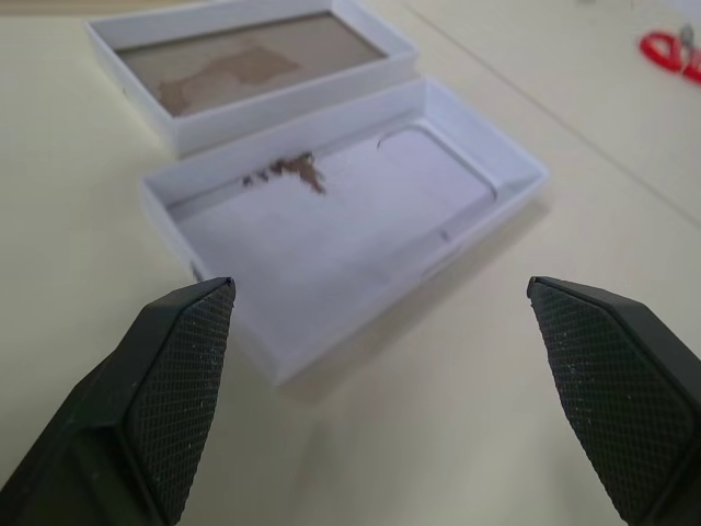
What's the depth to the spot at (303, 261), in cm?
19.6

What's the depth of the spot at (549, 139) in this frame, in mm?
305

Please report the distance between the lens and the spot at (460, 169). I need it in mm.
260

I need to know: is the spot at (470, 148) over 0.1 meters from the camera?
yes

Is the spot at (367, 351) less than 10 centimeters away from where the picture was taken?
no

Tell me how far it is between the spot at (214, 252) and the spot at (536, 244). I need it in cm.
16.9

